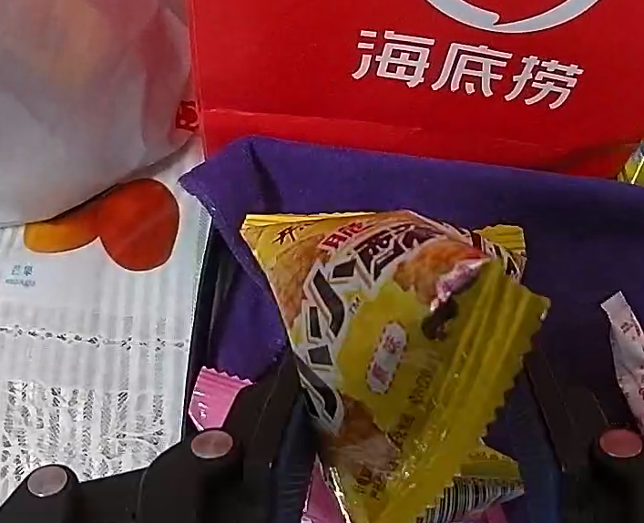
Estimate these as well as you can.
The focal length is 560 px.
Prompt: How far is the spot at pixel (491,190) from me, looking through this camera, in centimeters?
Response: Approximately 26.1 cm.

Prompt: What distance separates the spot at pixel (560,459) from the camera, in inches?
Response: The camera is 2.9 in from the spot at pixel (560,459).

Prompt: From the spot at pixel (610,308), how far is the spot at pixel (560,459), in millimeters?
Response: ~182 mm

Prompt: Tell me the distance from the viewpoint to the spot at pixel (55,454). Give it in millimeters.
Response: 211 mm.

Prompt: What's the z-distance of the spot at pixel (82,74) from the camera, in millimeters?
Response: It's about 204 mm away.

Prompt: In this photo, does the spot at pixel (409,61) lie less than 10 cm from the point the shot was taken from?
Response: No.

